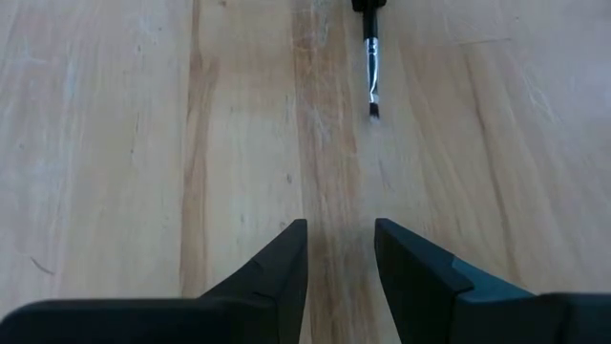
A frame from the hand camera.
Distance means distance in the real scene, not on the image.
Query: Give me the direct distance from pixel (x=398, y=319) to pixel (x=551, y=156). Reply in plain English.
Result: The segment joining pixel (x=398, y=319) and pixel (x=551, y=156) has a length of 0.085 meters.
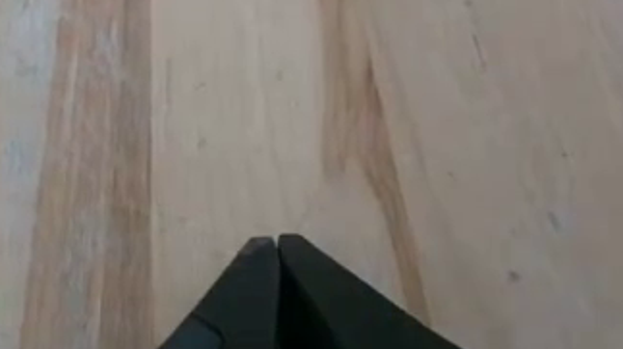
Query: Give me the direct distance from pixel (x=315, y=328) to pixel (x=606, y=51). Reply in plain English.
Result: The segment joining pixel (x=315, y=328) and pixel (x=606, y=51) has a length of 0.097 meters.
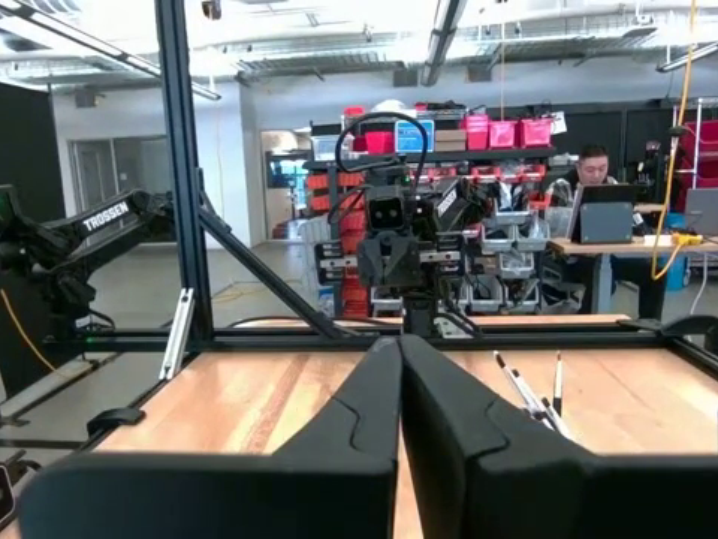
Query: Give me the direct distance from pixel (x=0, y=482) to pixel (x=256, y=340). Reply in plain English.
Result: The segment joining pixel (x=0, y=482) and pixel (x=256, y=340) has a length of 0.430 meters.
